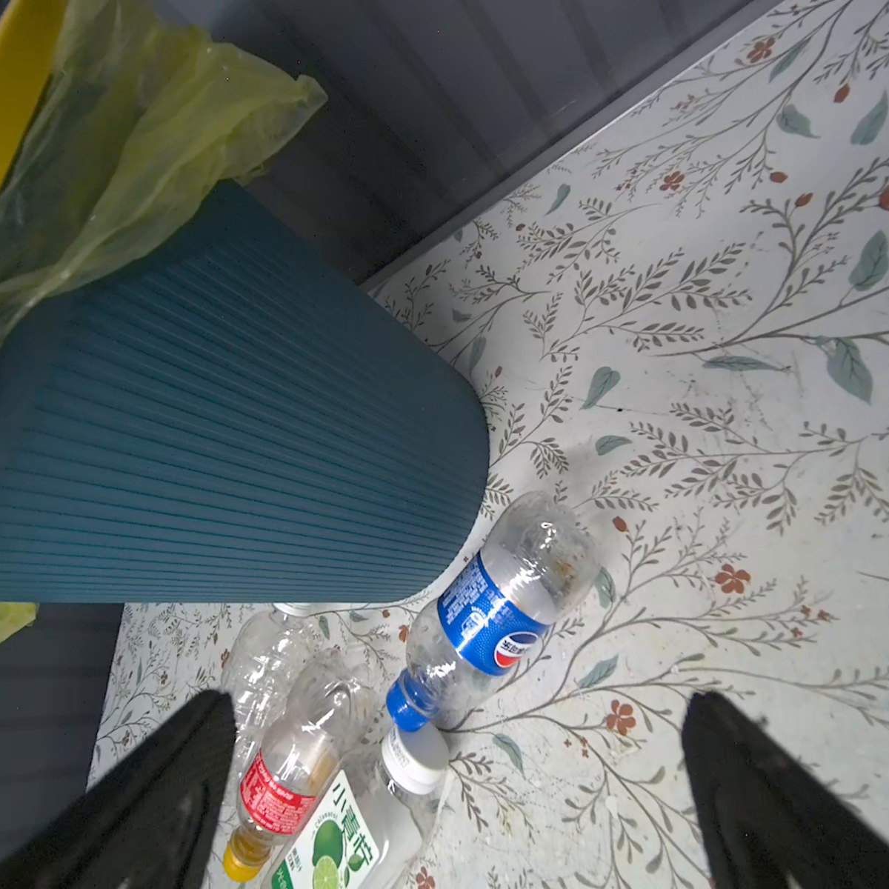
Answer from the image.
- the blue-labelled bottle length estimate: 0.160 meters
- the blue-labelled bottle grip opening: 0.053 meters
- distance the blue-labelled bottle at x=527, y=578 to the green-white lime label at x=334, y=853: 0.205 meters
